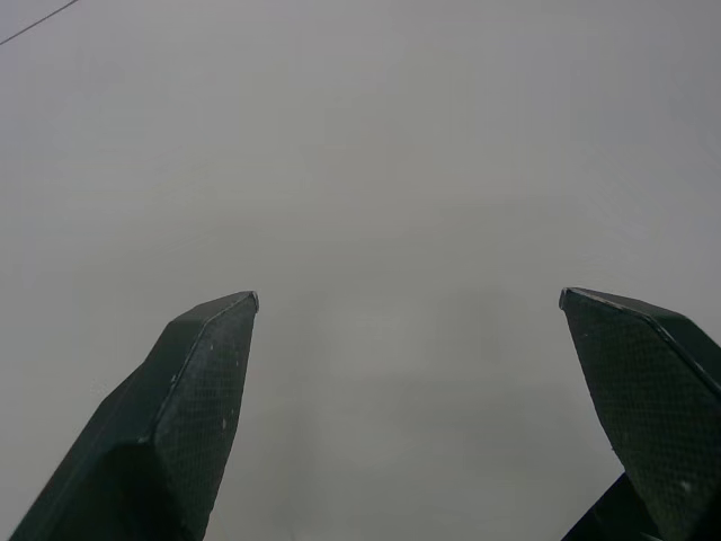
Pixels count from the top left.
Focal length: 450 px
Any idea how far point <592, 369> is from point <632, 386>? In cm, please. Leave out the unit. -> 1.3
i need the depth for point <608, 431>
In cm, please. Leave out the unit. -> 8.2
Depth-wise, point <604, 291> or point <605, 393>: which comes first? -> point <605, 393>
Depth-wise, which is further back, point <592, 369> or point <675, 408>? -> point <592, 369>
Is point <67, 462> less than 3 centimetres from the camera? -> no
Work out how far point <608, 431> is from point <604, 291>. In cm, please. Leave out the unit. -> 4.2
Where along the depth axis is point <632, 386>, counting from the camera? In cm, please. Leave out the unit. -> 7.5
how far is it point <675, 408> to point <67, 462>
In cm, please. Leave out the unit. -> 8.5
